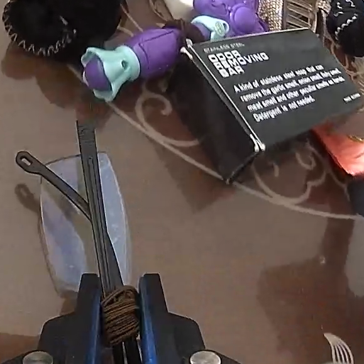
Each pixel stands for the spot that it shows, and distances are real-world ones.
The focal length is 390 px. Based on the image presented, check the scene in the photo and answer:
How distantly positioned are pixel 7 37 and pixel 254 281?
16.6 cm

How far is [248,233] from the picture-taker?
6.83 inches

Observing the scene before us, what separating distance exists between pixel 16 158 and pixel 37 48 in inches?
2.27

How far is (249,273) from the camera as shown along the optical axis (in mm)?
164

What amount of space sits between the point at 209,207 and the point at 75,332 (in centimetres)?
9.9

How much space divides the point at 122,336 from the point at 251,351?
71 millimetres

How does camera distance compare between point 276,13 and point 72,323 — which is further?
point 276,13

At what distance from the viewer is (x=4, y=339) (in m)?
0.114

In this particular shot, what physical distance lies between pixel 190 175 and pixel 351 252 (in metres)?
0.101

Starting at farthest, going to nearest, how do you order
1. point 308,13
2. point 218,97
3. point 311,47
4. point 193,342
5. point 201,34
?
point 308,13 > point 311,47 > point 201,34 > point 218,97 > point 193,342

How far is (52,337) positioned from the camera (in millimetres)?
81

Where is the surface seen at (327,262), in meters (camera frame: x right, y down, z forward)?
(0.076, 0.040, 0.186)

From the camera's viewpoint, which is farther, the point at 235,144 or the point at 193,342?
the point at 235,144

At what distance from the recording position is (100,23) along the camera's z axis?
0.528 feet

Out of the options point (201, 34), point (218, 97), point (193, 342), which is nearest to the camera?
point (193, 342)

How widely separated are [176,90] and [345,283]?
0.427ft

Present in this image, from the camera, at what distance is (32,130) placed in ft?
0.505

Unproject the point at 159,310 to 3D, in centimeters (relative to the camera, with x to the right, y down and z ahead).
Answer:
(-0.5, 3.2, 9.4)

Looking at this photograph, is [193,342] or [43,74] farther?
[43,74]

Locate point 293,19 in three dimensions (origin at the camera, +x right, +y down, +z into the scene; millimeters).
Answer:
(75, -104, 229)

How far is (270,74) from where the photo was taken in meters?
0.176

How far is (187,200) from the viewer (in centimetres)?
16.8

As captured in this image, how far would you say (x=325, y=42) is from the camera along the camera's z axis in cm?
29.0
